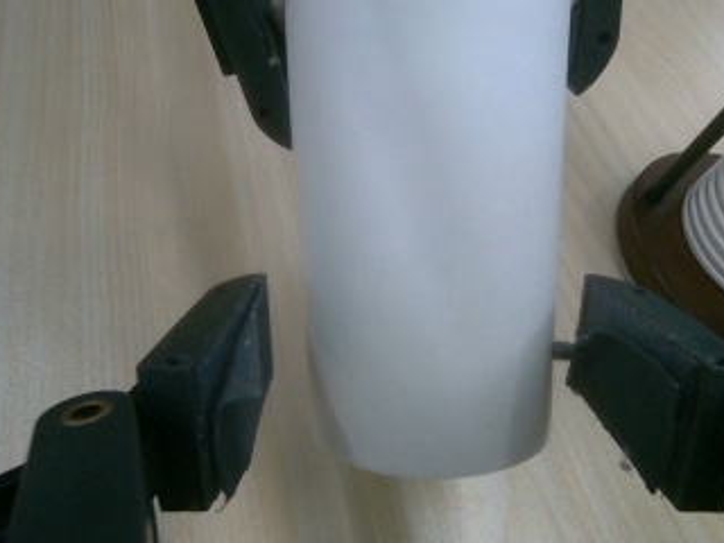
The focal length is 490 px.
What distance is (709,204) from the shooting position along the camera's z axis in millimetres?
177

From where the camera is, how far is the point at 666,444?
0.069m

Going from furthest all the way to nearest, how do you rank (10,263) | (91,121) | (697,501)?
(91,121) → (10,263) → (697,501)

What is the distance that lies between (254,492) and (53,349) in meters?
0.075

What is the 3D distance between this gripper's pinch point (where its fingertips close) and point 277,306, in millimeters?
68

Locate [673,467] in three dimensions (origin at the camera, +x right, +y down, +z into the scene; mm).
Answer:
(45, 28, 69)

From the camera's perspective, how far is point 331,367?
0.093 metres

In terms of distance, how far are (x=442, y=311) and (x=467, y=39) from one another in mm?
42

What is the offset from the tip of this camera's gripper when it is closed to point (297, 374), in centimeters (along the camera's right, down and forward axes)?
(-3.3, 2.4, 4.4)

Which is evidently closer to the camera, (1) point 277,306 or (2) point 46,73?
(1) point 277,306

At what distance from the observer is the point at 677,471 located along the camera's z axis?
68 millimetres

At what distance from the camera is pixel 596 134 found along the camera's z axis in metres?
0.226

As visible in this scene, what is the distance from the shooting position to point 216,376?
0.228 ft

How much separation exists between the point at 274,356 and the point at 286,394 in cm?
1.3

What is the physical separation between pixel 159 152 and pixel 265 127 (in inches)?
3.89

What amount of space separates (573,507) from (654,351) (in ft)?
0.313

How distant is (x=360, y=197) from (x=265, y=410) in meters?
0.092

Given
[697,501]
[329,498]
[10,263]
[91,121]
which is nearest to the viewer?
[697,501]

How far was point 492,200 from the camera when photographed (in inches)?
3.03

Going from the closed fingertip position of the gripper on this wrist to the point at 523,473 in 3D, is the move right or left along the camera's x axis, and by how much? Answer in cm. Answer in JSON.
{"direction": "right", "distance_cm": 3.7}

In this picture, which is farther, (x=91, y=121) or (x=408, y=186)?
(x=91, y=121)

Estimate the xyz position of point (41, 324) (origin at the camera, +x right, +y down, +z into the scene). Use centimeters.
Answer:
(-9.9, 1.6, 15.4)

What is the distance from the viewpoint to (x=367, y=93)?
0.075 metres

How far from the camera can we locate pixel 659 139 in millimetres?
230

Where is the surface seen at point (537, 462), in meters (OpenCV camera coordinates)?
(0.055, 0.060, 0.150)

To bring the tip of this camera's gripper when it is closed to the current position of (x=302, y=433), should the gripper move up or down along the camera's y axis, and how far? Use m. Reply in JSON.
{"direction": "down", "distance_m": 0.040}
